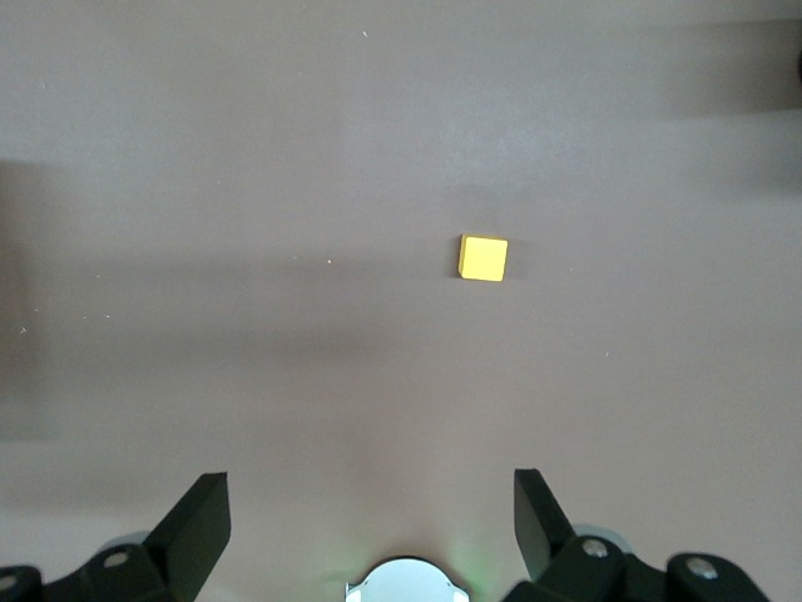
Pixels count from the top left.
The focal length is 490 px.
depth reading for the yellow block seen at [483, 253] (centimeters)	58.0
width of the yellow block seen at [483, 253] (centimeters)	5.4
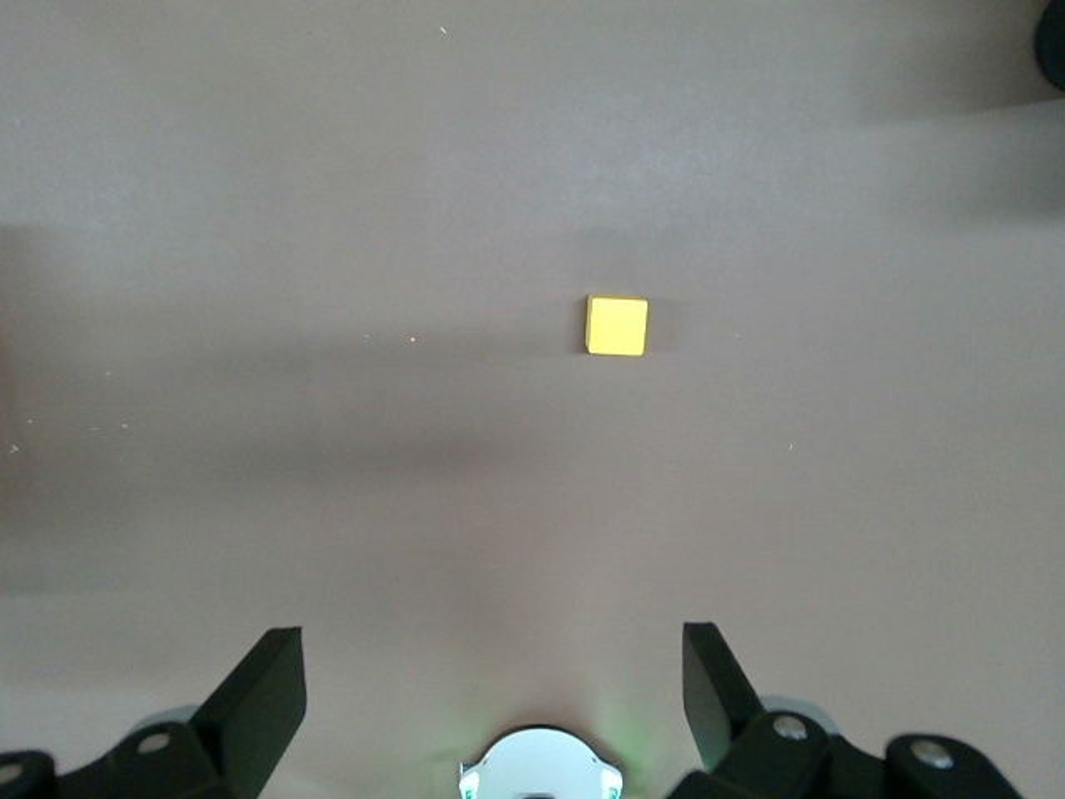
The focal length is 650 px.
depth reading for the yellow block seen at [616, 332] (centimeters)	57.5
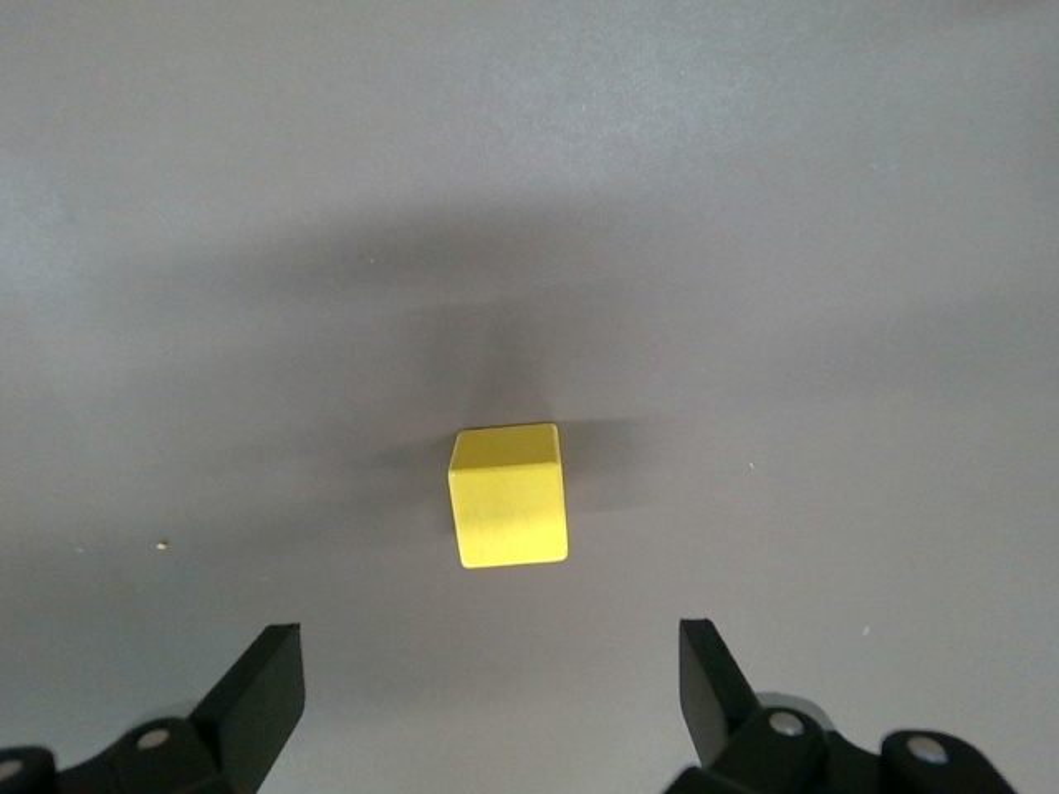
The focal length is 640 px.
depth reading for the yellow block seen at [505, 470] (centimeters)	27.8
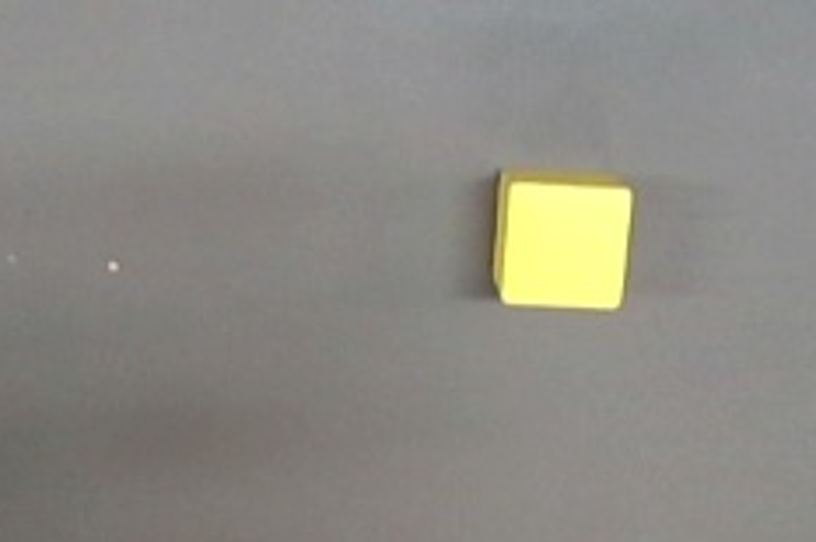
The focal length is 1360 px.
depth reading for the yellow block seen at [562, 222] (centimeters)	54.4
